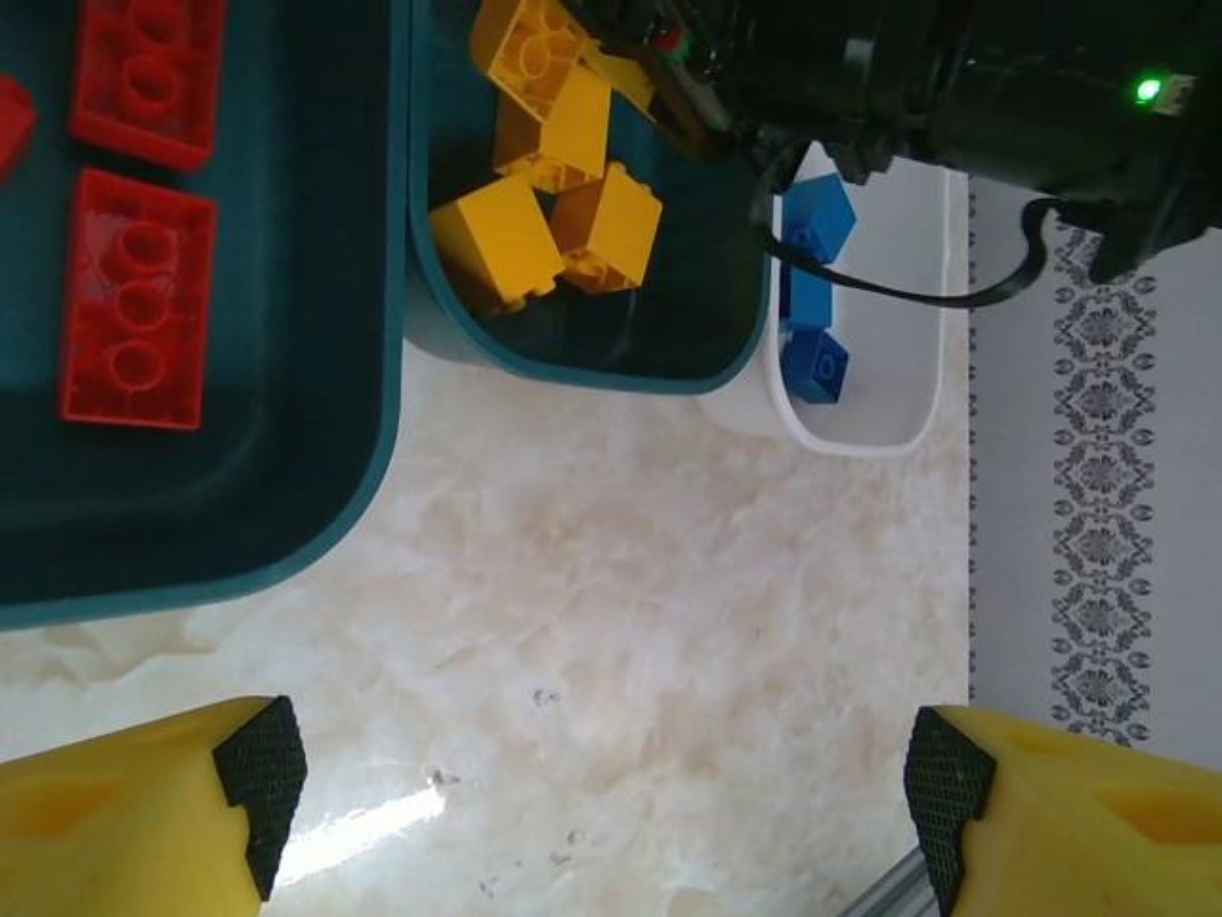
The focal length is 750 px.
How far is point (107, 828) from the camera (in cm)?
6.1
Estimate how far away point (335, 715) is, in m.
0.263
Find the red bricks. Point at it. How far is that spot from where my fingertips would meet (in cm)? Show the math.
Where the fingertips would meet: at (604, 739), depth: about 9.4 cm
Red bricks: at (134, 297), depth: about 19.9 cm
Ahead = object depth - fingertip depth = 19.9 - 9.4 = 10.5 cm
Right of the fingertips: about -12.5 cm
Down from the fingertips: about -7.9 cm
Distance = sqrt(ahead^2 + right^2 + down^2) = sqrt(10.5^2 + (-12.5)^2 + (-7.9)^2) = 18.1 cm
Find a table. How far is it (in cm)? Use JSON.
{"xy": [631, 631], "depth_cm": 35.8}
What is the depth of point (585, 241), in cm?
28.9
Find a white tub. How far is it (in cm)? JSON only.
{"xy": [860, 425], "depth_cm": 40.1}
